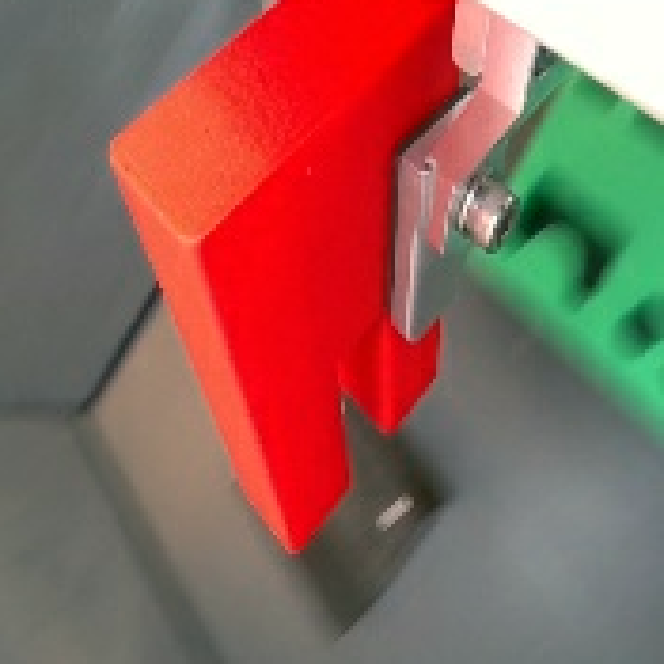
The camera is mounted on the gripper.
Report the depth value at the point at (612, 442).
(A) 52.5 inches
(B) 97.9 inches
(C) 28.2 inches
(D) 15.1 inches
(D)
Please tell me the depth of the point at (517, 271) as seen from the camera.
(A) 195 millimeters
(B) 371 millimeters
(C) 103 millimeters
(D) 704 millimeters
(B)
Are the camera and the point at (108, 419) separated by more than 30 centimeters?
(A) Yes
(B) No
(A)
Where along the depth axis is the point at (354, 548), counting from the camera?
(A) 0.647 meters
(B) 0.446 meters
(B)
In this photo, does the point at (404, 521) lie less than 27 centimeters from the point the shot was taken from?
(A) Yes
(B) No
(B)
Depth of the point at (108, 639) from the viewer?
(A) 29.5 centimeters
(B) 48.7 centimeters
(B)
